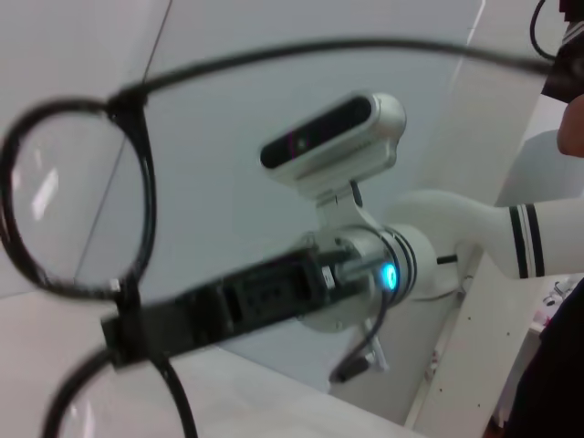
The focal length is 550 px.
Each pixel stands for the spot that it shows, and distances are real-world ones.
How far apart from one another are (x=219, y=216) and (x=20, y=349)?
0.299 metres

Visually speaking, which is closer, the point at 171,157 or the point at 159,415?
the point at 159,415

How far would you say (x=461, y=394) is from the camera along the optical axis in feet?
5.720

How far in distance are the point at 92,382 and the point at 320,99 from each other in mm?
436

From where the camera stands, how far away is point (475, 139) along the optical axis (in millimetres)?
1686

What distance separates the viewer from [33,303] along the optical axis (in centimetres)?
66.3

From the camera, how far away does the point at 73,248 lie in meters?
0.754

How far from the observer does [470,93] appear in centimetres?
166.8

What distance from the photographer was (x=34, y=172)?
1.962 ft

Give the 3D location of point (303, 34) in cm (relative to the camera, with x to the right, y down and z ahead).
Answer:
(2.3, -24.6, 73.2)

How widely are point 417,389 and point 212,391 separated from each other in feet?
4.369

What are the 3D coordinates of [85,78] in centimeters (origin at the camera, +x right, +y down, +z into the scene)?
(-22.4, -15.9, 62.5)

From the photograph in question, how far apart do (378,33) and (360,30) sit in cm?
2.3

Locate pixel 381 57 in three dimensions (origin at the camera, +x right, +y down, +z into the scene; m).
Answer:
(0.124, -0.212, 0.722)

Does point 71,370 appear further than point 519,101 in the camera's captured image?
No

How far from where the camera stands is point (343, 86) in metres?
0.728

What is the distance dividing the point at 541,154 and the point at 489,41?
2.947 ft

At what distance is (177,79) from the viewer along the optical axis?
75.2 cm

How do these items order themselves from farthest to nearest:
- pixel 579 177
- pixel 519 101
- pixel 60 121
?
pixel 579 177 → pixel 519 101 → pixel 60 121

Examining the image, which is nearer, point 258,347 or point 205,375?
point 205,375

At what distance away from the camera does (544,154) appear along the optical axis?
236.6 cm

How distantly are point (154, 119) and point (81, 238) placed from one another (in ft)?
0.624

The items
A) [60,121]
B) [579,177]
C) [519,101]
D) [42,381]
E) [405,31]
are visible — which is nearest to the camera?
[42,381]
